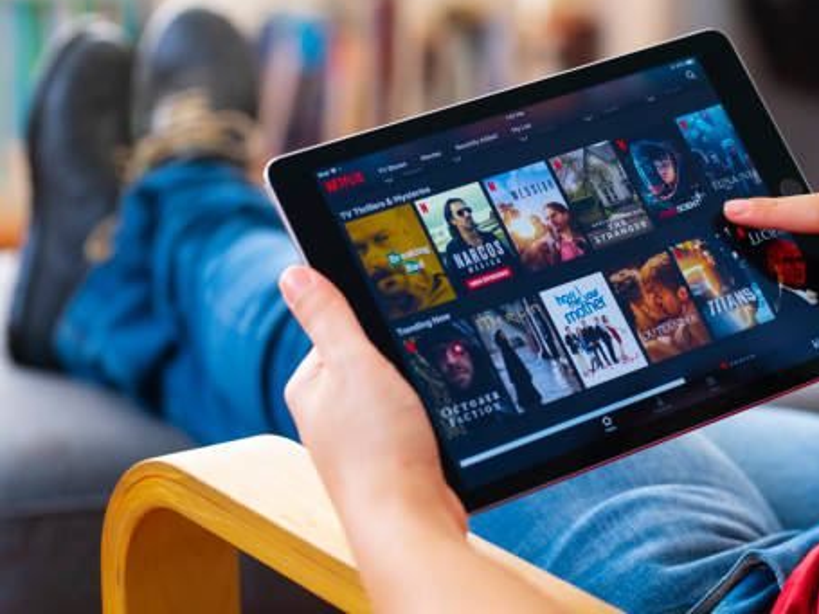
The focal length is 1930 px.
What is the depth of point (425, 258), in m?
0.882
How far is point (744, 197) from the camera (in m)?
0.934
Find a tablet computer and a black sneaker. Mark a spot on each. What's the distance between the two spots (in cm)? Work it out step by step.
Tablet computer: pixel (580, 263), depth ≈ 90.6 cm
Black sneaker: pixel (69, 175), depth ≈ 144.0 cm
Gap across the image ≈ 37.9 cm
Depth gap = 144.0 - 90.6 = 53.4 cm
Distance = √(gap across the image² + depth gap²) = √(37.9² + 53.4²) = 65.5 cm
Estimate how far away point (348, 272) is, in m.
0.867
